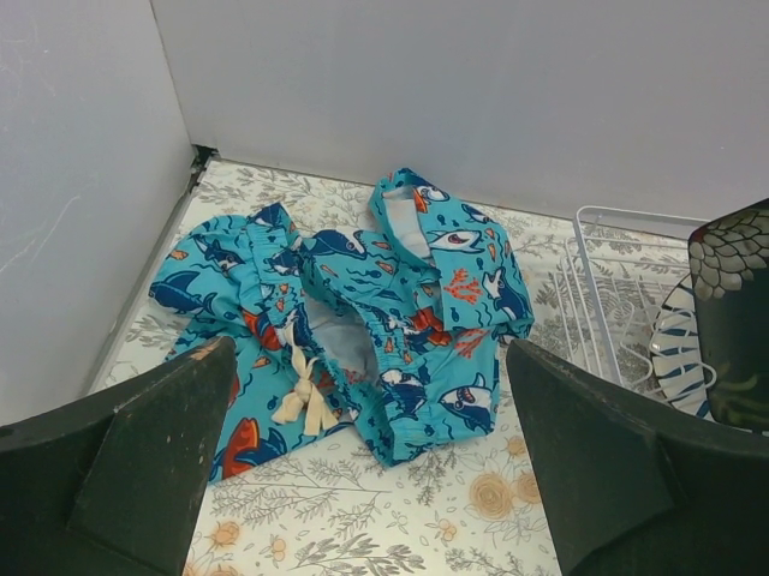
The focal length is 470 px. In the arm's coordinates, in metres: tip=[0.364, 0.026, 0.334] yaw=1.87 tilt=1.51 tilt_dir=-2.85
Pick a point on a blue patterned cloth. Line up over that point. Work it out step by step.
Blue patterned cloth: at (401, 309)
Spot straight below the gripper: (328, 527)
Offset right in the image ≈ 0.062 m
Offset up in the image ≈ 0.202 m
Image right, in the arm's axes = (cos(yaw), sin(yaw)) = (cos(1.87), sin(1.87)) = (-0.295, 0.956)
Image up, in the arm's axes = (-sin(yaw), cos(yaw)) = (-0.956, -0.295)
Move = offset right * image right + offset up * image up = 0.062 * (-0.295, 0.956) + 0.202 * (-0.956, -0.295) = (-0.211, 0.000) m
Goal = tip + move = (0.364, 0.026) + (-0.211, 0.000) = (0.153, 0.026) m
Length of the move = sqrt((-0.211)^2 + 0.000^2) = 0.211 m
Lined up to begin with (within 0.02 m)? 0.211 >= 0.02, so no
